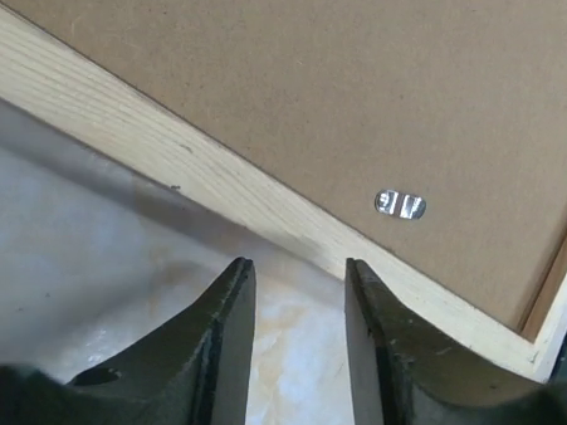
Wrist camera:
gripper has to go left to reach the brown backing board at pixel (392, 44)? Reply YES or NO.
NO
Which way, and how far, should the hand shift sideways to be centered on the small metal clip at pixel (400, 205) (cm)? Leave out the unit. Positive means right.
+3.4
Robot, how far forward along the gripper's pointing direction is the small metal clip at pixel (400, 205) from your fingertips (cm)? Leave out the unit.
3.8
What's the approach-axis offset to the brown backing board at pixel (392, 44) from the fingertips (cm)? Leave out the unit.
6.5
